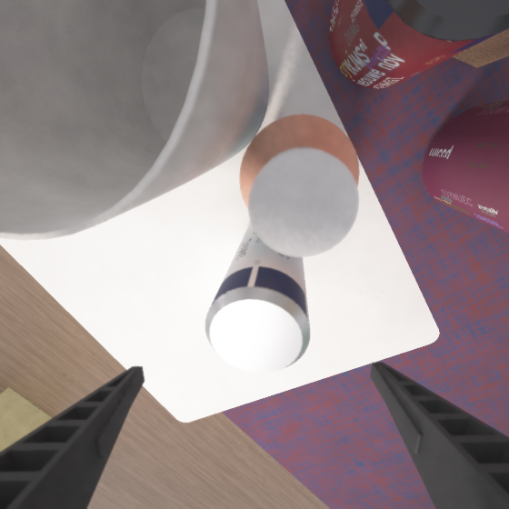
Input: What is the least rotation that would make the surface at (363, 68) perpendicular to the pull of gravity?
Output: approx. 90 degrees
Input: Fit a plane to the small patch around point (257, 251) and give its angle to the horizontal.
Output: approx. 90 degrees
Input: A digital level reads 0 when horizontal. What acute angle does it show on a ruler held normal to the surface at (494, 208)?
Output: approx. 0 degrees
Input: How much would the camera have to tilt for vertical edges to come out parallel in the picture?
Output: approx. 65 degrees
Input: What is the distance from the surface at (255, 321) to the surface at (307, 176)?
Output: approx. 3 inches
